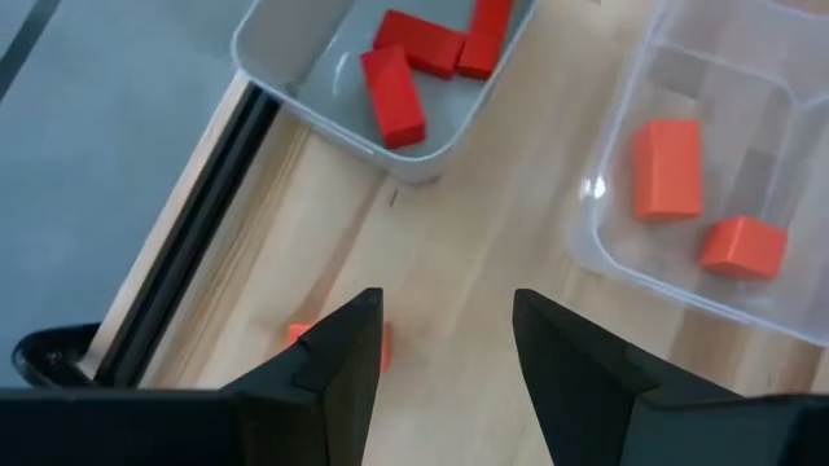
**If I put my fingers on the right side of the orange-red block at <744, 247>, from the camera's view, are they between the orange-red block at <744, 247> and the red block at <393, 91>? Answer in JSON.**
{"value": "no"}

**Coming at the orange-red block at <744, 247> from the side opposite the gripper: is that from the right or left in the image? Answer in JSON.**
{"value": "right"}

